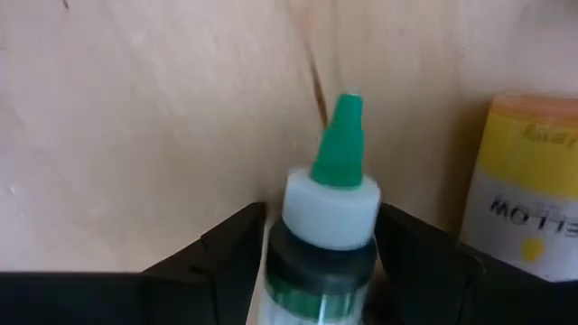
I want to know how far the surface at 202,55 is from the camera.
Roughly 9.3cm.
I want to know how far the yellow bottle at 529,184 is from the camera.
Roughly 7.6cm.
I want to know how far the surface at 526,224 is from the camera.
Roughly 7.8cm.
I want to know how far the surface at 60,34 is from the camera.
Roughly 9.1cm.
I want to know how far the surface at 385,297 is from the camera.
Roughly 12.5cm.
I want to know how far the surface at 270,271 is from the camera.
Roughly 9.1cm.
